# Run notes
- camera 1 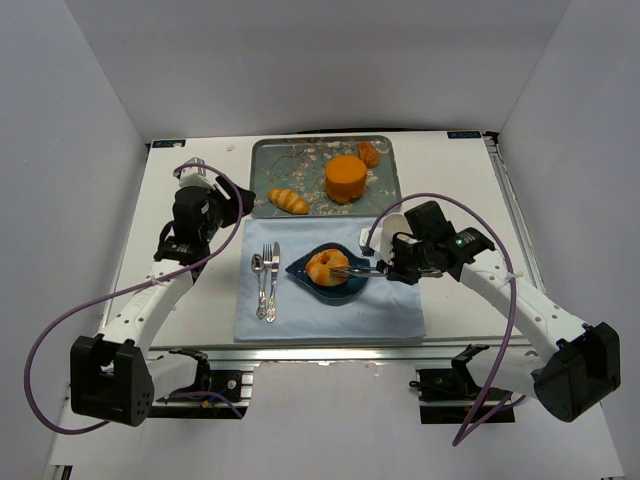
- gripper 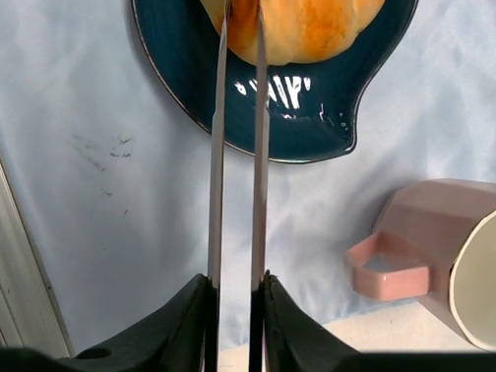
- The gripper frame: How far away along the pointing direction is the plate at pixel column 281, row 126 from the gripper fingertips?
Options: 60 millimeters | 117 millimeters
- 117 millimeters
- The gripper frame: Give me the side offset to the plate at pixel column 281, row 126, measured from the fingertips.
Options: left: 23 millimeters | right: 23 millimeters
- right: 23 millimeters
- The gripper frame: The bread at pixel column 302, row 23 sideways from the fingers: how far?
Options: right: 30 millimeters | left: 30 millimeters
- right: 30 millimeters
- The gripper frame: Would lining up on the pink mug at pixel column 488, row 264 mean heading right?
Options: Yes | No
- Yes
